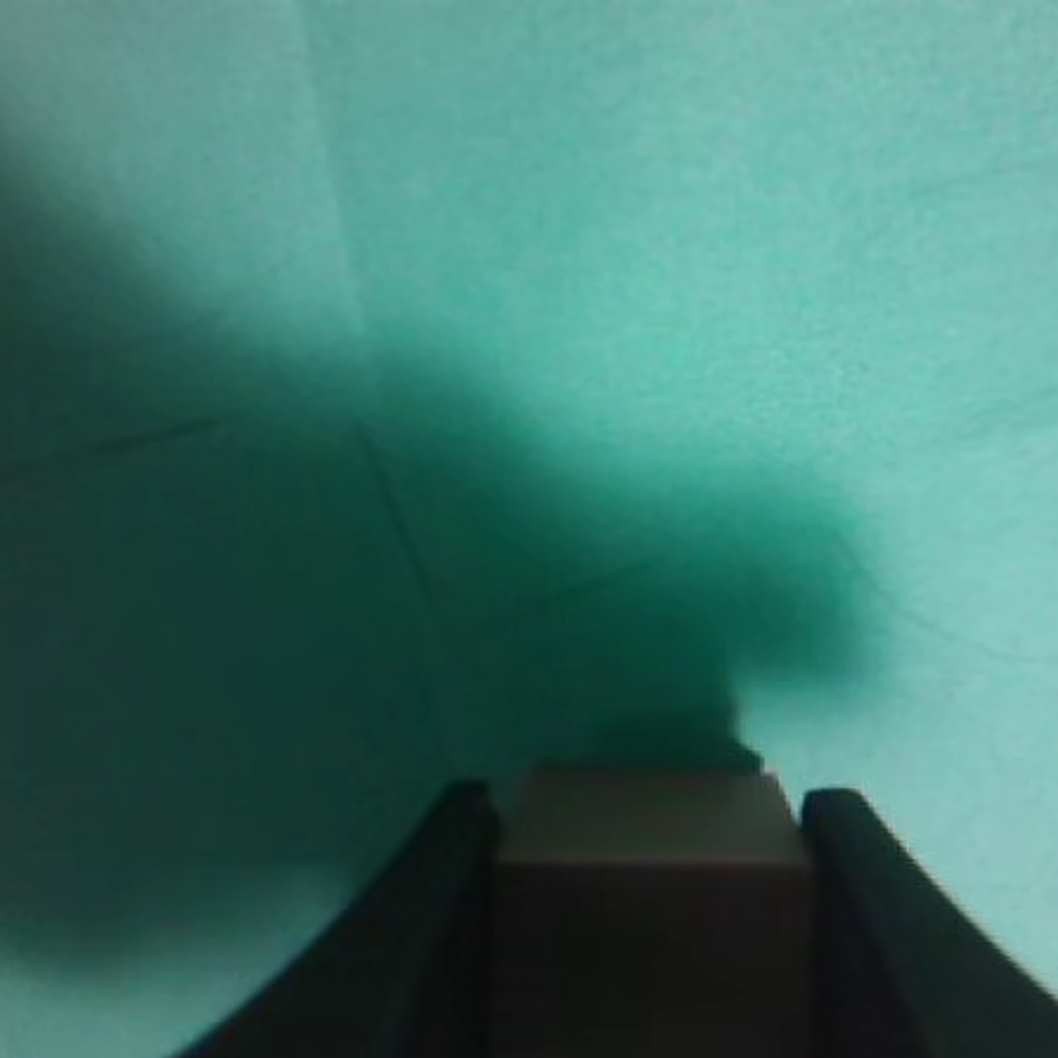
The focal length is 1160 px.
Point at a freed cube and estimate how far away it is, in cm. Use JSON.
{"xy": [654, 898], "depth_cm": 10.5}
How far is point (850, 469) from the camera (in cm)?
13.9
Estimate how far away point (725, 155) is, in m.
0.135
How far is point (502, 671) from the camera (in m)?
0.137
